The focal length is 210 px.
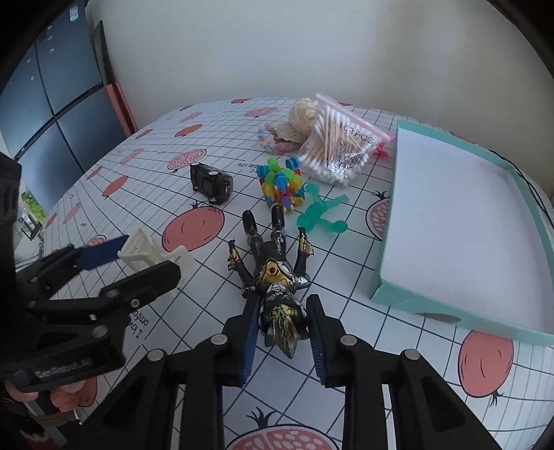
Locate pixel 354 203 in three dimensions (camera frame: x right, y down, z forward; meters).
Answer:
(0.070, -0.039, 0.191)

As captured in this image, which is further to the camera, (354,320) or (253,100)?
(253,100)

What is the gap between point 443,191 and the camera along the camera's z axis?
18.0cm

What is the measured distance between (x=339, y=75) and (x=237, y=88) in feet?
1.21

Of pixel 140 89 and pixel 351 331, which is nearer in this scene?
pixel 351 331

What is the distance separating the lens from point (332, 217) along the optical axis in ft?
0.60

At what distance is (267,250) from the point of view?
14.4 cm

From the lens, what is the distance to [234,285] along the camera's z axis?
0.16m

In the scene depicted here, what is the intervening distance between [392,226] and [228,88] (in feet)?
2.46

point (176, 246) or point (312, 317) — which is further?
point (176, 246)

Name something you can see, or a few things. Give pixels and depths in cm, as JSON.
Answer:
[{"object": "open teal box", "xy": [391, 215], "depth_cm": 13.5}]

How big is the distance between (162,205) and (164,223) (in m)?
0.04

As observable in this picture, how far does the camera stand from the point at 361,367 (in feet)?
0.20

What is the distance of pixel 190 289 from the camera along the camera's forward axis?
0.522 feet

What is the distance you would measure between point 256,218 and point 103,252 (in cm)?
15.3

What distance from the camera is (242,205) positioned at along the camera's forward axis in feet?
0.69

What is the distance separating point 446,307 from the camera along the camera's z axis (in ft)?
0.31

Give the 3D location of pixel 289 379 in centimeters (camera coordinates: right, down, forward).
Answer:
(0.6, 8.4, 11.4)
